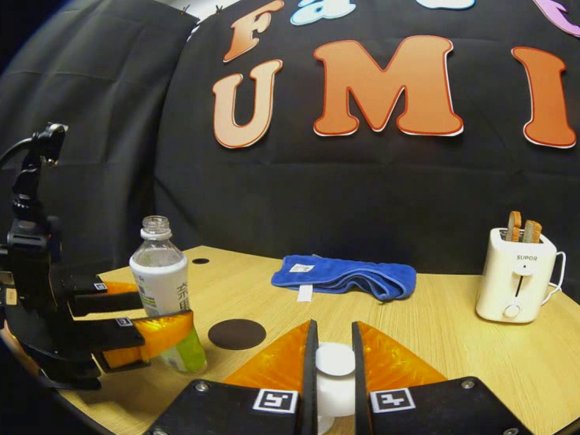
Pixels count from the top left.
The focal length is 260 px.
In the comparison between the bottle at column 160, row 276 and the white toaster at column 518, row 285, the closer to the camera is the bottle.
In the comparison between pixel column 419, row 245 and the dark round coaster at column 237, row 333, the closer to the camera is the dark round coaster at column 237, row 333.
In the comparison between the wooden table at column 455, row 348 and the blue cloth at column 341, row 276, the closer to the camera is the wooden table.
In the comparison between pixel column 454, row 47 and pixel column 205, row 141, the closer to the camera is pixel column 454, row 47.
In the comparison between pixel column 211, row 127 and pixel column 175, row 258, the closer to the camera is pixel column 175, row 258.
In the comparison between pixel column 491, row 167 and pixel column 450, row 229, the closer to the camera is pixel column 491, row 167.
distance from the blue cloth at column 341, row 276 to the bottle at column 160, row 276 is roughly 402 millimeters
